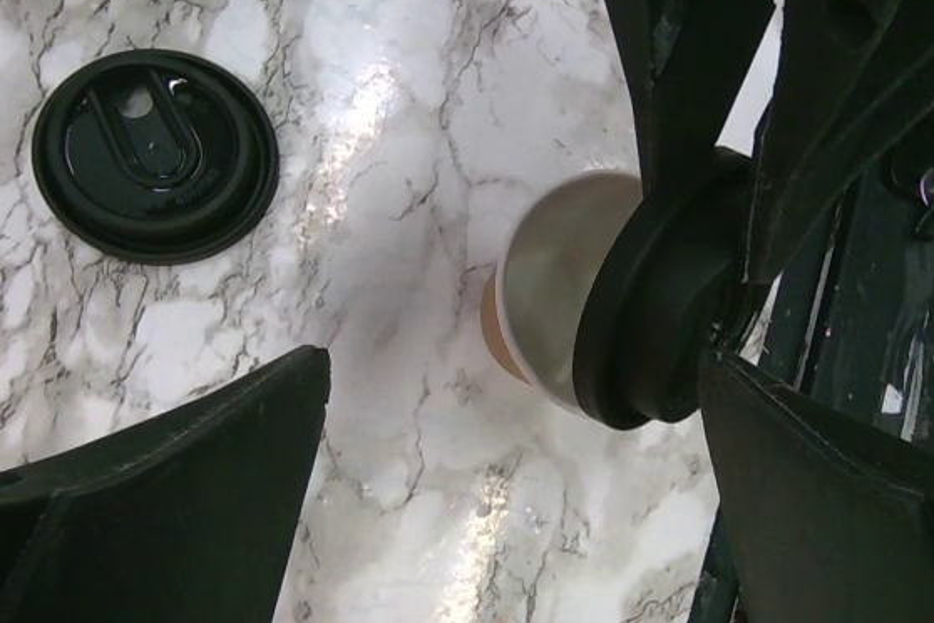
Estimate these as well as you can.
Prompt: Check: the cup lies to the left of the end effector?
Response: No.

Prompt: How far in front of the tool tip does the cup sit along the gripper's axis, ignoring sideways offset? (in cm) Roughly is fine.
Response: 7 centimetres forward.

